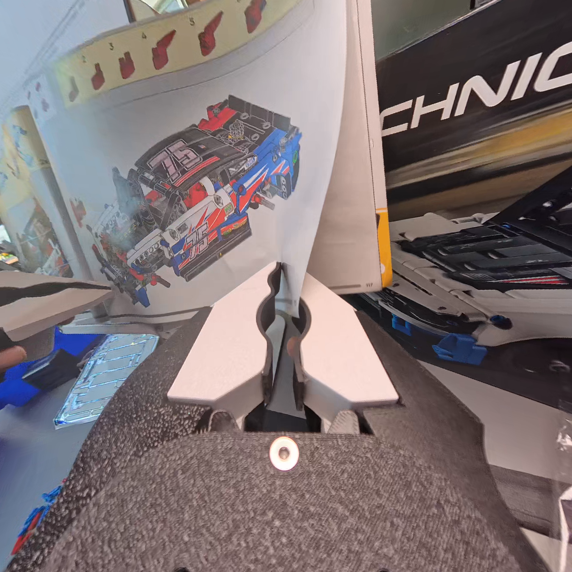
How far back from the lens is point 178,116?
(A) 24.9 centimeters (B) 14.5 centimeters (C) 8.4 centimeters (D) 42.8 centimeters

B

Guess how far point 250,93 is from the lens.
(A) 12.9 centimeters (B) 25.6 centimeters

A

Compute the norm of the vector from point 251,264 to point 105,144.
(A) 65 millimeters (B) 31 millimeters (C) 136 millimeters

C

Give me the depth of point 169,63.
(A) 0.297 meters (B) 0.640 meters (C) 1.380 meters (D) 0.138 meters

D

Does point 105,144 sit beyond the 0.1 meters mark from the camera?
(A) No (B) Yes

B

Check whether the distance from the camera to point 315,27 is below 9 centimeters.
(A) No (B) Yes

A

